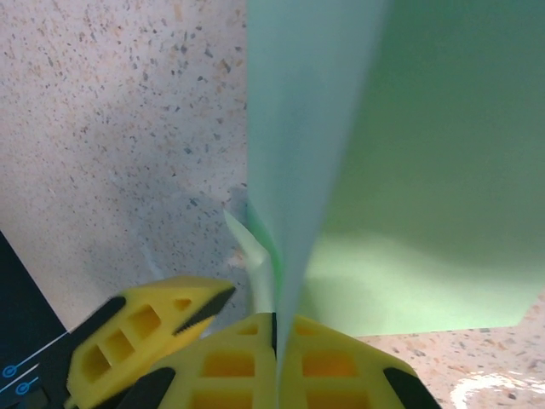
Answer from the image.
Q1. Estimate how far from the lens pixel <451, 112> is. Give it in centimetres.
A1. Around 7.5 cm

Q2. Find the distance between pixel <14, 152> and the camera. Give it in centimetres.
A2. Around 29.7 cm

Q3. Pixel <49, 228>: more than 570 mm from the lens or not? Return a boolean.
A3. False

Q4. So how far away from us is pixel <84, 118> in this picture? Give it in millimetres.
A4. Around 189 mm

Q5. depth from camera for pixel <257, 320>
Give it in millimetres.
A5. Around 84 mm

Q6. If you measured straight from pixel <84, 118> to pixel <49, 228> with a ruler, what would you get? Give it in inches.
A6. Around 8.2 in

